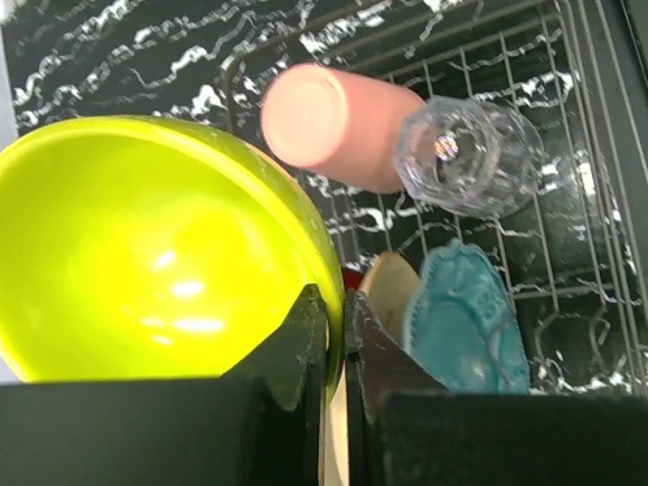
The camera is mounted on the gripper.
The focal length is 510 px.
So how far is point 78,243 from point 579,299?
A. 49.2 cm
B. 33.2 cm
B. 33.2 cm
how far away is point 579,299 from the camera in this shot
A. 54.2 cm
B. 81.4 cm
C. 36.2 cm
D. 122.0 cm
C. 36.2 cm
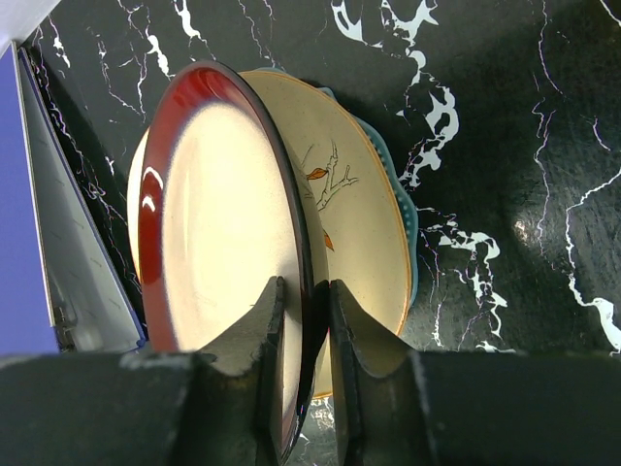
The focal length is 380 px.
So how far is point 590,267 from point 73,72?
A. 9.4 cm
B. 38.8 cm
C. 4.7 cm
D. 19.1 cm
B. 38.8 cm
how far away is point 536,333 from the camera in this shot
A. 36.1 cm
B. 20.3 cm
B. 20.3 cm
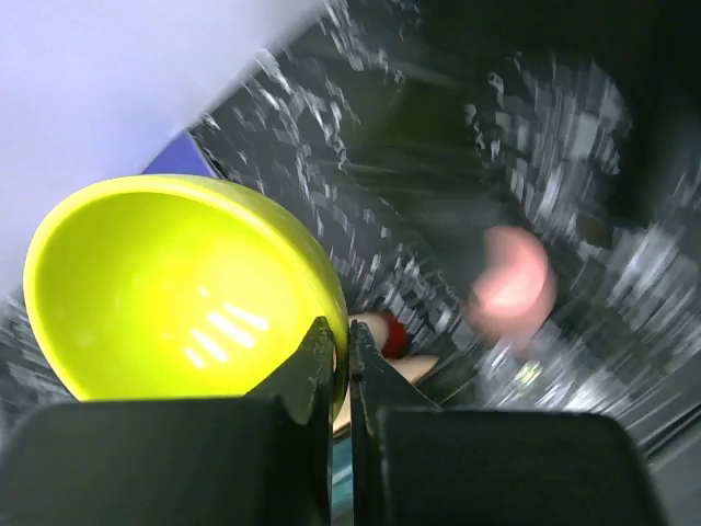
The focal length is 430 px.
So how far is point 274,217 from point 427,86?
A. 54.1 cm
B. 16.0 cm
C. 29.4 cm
A. 54.1 cm
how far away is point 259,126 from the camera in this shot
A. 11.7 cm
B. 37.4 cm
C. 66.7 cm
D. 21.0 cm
C. 66.7 cm
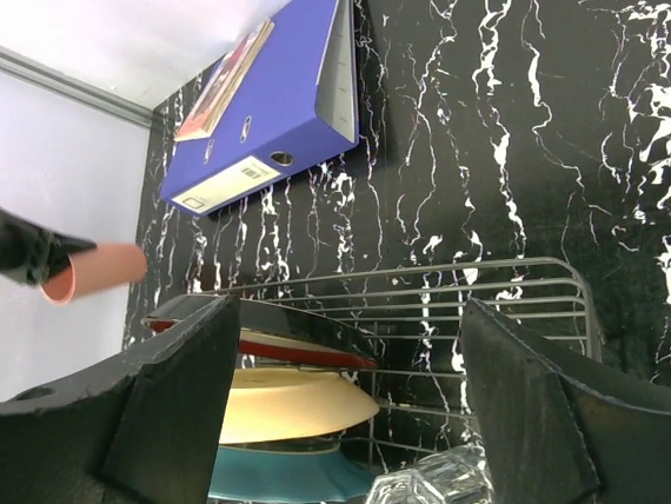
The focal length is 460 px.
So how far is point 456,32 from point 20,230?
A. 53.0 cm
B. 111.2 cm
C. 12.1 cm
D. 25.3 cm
A. 53.0 cm
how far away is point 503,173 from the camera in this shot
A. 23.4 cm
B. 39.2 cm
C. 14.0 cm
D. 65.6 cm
B. 39.2 cm
